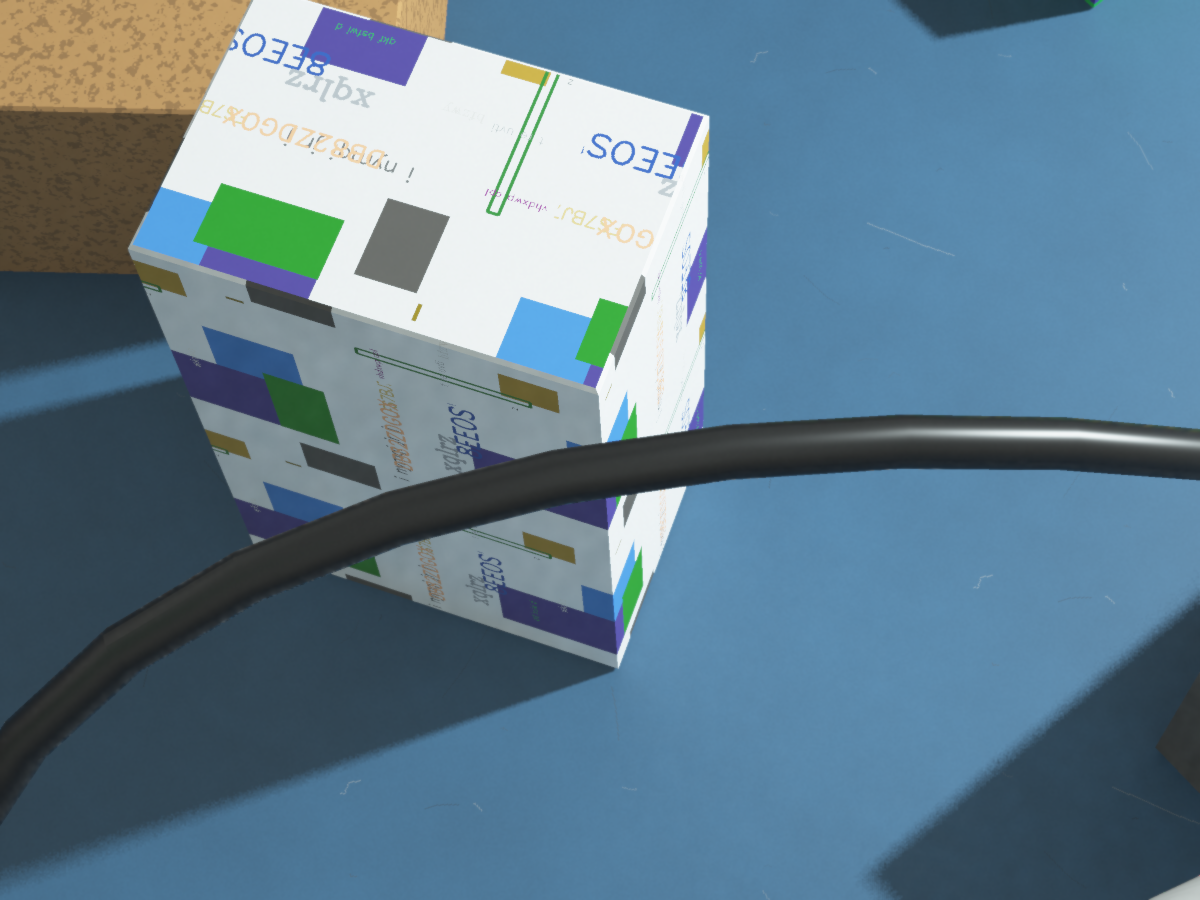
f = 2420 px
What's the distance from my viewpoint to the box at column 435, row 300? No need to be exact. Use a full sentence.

The estimated depth of the box at column 435, row 300 from the camera is 44 centimeters.

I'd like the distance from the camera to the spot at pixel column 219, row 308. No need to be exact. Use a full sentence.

The camera is separated from the spot at pixel column 219, row 308 by 46 centimeters.

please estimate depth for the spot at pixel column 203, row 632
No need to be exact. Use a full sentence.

From the viewpoint of this photo, the spot at pixel column 203, row 632 is 26 centimeters away.

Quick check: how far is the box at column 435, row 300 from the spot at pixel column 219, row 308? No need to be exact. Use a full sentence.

The vector from the box at column 435, row 300 to the spot at pixel column 219, row 308 has a length of 5 centimeters.

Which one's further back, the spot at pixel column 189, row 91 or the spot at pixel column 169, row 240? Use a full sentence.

Of the two, the spot at pixel column 189, row 91 and the spot at pixel column 169, row 240, the farther is the spot at pixel column 189, row 91.

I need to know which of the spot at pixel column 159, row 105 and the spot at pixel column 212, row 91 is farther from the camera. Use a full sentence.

Between the spot at pixel column 159, row 105 and the spot at pixel column 212, row 91, the greater distance from the camera belongs to the spot at pixel column 159, row 105.

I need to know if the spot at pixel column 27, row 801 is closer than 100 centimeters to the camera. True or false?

true

